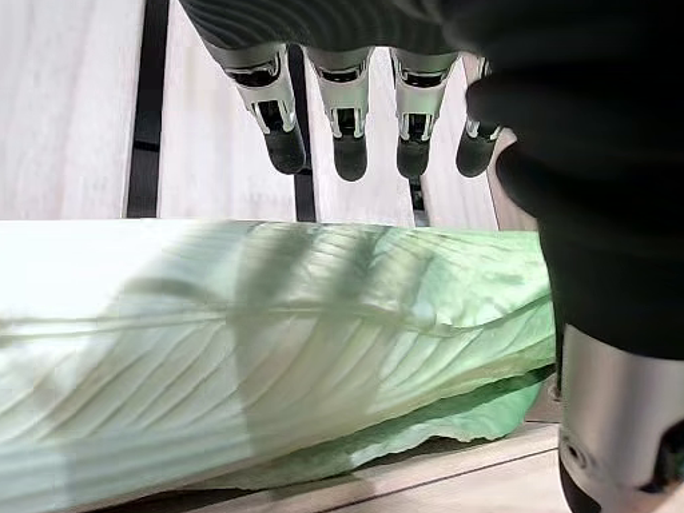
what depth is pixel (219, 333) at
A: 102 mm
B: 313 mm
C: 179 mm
A

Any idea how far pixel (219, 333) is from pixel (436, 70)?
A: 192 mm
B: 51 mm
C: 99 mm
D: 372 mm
C

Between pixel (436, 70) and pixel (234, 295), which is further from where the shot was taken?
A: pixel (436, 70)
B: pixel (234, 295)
A

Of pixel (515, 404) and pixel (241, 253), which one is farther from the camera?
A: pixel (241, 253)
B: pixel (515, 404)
B

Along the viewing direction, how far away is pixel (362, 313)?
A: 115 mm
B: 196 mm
A

